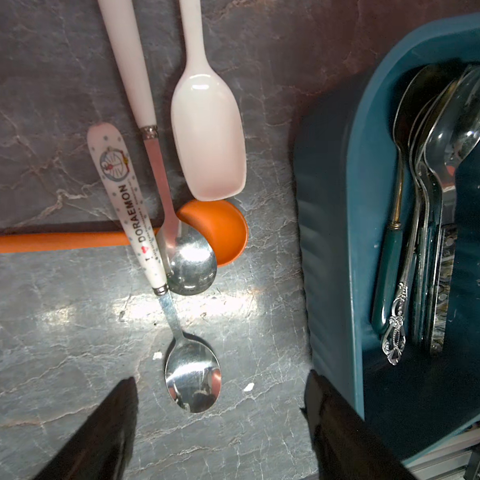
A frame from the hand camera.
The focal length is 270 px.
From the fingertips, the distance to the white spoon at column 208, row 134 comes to 0.112m.
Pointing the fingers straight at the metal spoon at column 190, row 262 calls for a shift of 0.019m to the left and 0.005m up.
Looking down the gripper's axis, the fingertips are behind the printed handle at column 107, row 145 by 0.059m.
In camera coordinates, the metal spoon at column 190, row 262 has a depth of 0.157m.
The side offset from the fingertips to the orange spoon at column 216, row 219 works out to 0.004m to the left.
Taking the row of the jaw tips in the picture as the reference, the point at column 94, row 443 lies below it.
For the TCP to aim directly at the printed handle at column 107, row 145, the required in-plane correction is 0.050m to the left and 0.069m up.
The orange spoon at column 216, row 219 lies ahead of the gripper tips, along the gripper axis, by 0.080m.
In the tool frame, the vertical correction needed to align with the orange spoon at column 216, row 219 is 0.028m up.
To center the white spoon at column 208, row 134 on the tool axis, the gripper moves 0.008m to the left and 0.070m up.
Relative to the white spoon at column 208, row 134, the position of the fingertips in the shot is lower.
